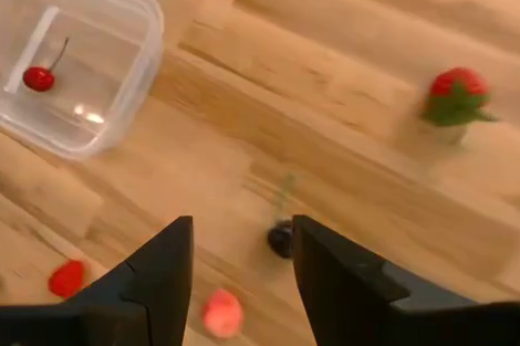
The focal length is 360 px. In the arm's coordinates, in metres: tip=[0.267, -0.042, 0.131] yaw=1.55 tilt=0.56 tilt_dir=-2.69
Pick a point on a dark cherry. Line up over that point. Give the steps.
Dark cherry: pixel (281, 238)
Going straight down, the gripper lands at: (285, 222)
Offset right in the image ~ -0.003 m
Offset up in the image ~ -0.011 m
Image right, in the arm's axes = (cos(yaw), sin(yaw)) = (cos(1.55), sin(1.55)) = (0.021, 1.000)
Image up, in the arm's axes = (-sin(yaw), cos(yaw)) = (-1.000, 0.021)
Move = offset right * image right + offset up * image up = -0.003 * (0.021, 1.000) + (-0.011) * (-1.000, 0.021) = (0.011, -0.003) m
Goal = tip + move = (0.267, -0.042) + (0.011, -0.003) = (0.278, -0.045) m
Distance to move = sqrt(0.011**2 + (-0.003)**2) = 0.011 m
Lined up to begin with (within 0.02 m)? 0.011 < 0.02, so yes
